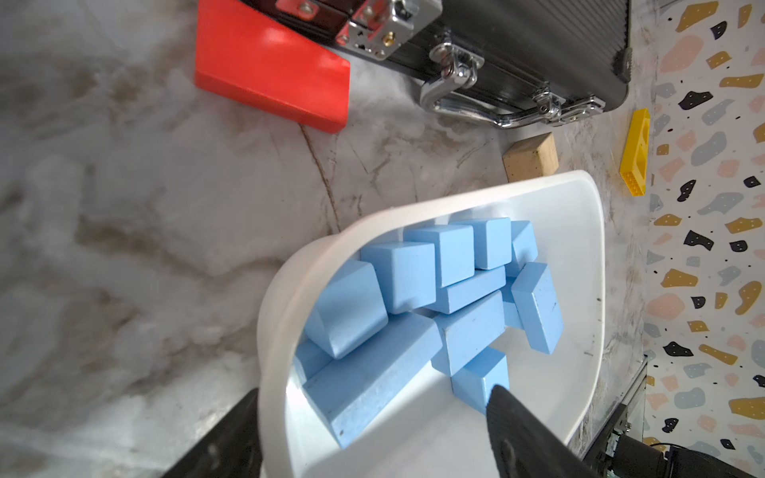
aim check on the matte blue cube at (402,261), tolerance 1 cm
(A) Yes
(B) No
B

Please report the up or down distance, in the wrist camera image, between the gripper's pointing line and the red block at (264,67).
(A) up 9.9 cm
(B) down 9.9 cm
A

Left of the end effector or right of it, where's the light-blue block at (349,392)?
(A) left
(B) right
A

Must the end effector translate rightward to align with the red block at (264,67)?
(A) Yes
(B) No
B

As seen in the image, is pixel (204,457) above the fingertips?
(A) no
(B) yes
A

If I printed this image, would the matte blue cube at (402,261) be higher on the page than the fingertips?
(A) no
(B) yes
B

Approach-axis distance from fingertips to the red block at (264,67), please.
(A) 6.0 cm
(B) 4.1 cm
A

